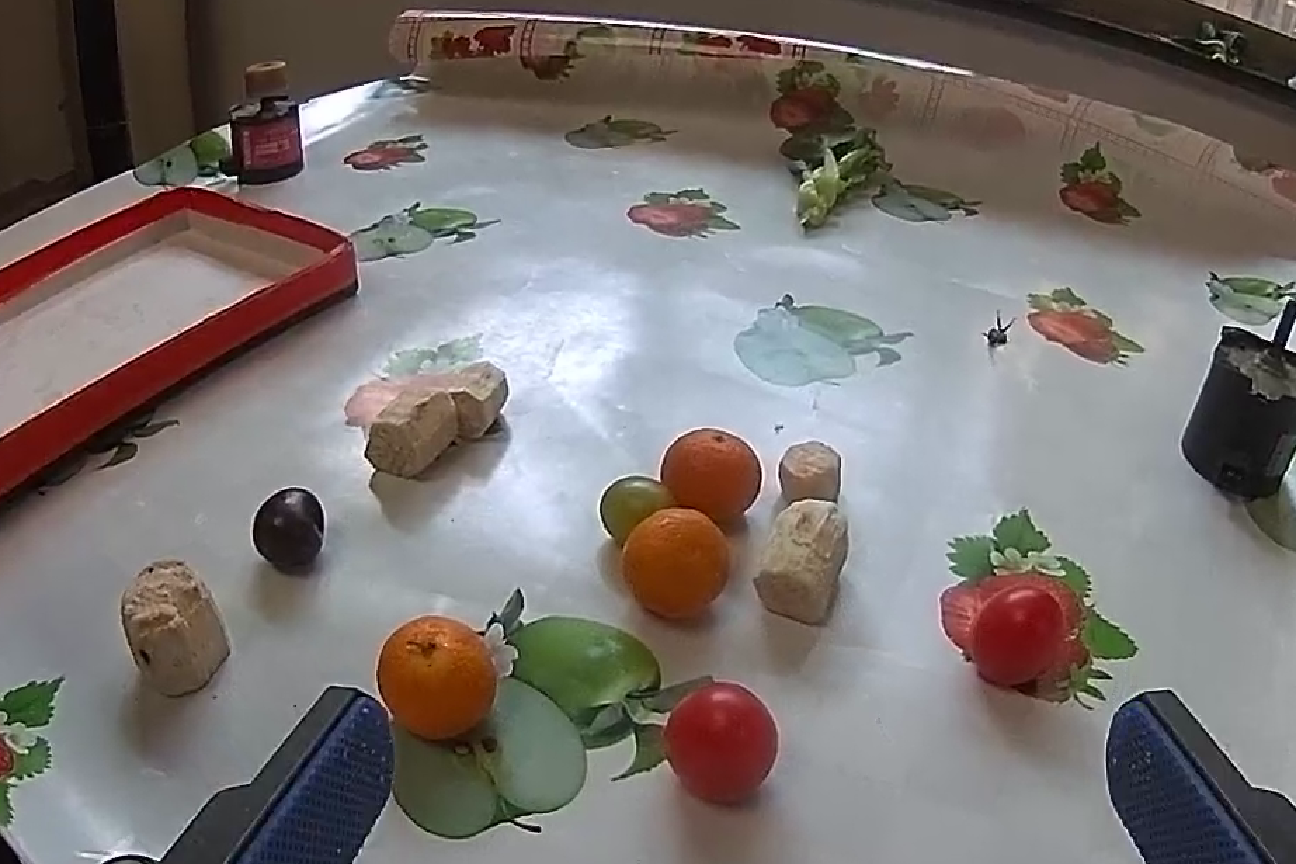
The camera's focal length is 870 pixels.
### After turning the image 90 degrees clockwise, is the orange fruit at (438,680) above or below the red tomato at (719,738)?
above

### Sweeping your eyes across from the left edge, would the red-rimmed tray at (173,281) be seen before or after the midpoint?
before

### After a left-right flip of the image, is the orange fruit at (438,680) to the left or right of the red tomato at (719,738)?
right

